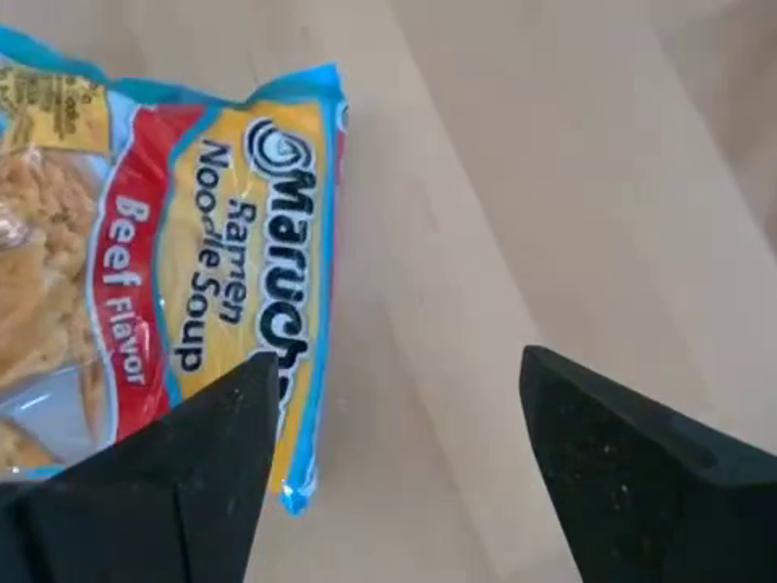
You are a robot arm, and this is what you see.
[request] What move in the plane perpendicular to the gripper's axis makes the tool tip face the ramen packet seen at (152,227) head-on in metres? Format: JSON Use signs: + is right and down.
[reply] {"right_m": -0.063, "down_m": -0.022}
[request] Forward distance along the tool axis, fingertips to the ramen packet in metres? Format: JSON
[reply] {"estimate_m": 0.043}
